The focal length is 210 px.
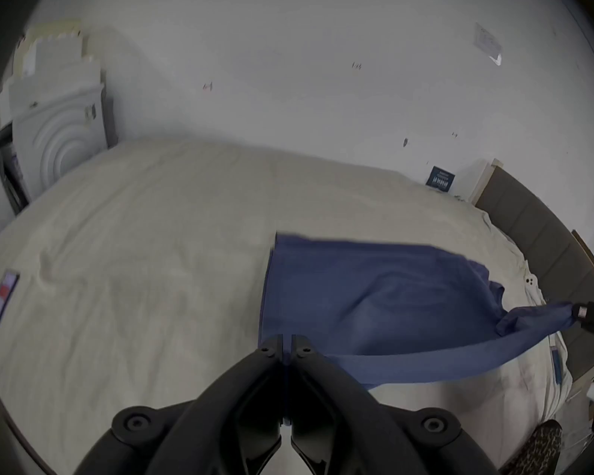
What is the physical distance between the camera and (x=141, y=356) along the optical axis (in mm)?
197

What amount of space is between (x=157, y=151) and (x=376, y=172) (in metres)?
0.951

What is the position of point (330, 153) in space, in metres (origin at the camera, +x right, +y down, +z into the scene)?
(0.164, -0.408, 0.973)

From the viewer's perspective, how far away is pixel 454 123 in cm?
80.4

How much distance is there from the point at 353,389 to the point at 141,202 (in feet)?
1.839

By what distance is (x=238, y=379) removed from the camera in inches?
2.59

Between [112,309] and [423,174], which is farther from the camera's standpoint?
[423,174]

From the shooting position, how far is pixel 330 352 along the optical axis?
25.1 centimetres

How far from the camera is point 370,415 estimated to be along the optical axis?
47 millimetres

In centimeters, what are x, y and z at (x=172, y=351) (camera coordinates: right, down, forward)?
(-16.2, 14.9, 21.8)

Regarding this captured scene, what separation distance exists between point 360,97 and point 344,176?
40.6 cm

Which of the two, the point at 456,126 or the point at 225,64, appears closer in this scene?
the point at 225,64

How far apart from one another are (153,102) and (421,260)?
1312mm

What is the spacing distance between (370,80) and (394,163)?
43.2 centimetres

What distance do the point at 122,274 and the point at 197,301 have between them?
0.495 feet

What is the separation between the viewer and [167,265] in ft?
1.035

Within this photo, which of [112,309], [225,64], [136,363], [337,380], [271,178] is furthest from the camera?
[225,64]

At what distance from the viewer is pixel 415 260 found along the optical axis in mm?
449

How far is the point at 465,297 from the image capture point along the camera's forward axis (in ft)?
1.256

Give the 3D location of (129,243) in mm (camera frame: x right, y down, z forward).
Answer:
(-323, 8, 328)

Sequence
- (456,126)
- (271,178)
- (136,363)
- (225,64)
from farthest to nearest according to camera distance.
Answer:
1. (456,126)
2. (225,64)
3. (271,178)
4. (136,363)

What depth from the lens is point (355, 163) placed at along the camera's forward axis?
0.997 metres

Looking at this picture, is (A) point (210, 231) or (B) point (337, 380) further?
(A) point (210, 231)
